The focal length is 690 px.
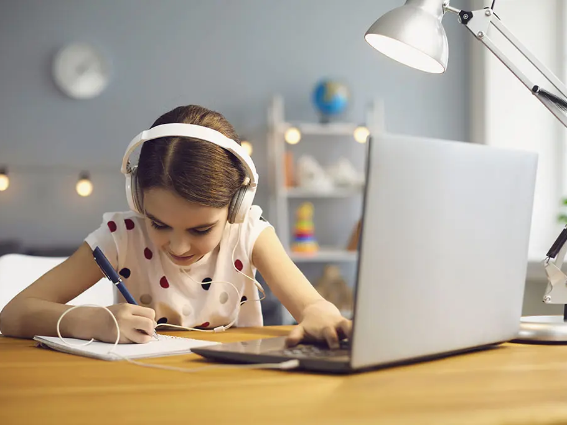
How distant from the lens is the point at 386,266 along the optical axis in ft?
2.16

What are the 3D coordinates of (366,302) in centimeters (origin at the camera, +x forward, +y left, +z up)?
(64, -8, -8)

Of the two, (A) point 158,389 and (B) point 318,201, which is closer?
(A) point 158,389

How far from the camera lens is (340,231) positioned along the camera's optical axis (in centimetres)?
415

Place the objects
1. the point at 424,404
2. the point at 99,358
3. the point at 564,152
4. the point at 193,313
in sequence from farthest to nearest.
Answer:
the point at 564,152 > the point at 193,313 > the point at 99,358 > the point at 424,404

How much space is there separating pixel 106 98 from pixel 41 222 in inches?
31.2

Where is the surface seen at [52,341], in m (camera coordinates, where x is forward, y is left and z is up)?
(0.92, 0.31, -0.17)

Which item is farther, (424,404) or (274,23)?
(274,23)

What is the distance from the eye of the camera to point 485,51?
3823 millimetres

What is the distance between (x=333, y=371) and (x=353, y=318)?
8 cm

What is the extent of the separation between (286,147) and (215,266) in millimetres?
2772

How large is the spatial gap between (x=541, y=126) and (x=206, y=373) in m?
3.31

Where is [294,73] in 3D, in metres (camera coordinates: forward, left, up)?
(4.11, -0.07, 0.84)

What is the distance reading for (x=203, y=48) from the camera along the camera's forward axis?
4037 mm

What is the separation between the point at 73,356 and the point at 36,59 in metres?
3.37

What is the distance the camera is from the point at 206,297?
134cm

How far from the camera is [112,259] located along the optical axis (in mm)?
1312

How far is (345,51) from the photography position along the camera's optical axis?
4.18 meters

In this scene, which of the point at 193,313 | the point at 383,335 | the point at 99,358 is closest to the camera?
the point at 383,335

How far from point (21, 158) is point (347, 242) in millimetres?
1915

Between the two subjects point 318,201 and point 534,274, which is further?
point 318,201

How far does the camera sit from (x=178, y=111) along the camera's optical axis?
121 centimetres

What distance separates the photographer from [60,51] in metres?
3.84
